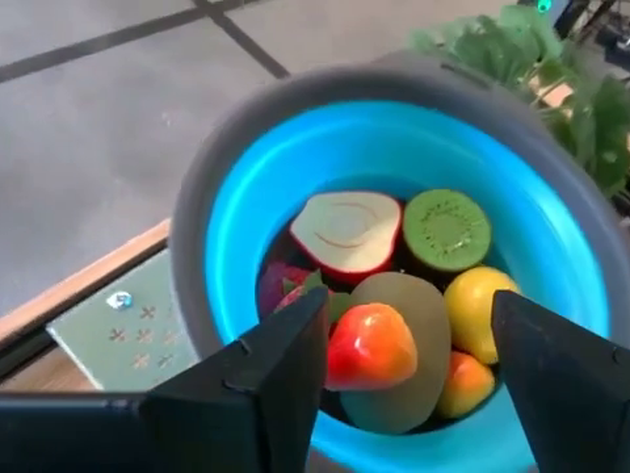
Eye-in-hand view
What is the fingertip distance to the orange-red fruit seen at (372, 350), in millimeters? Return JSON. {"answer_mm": 44}
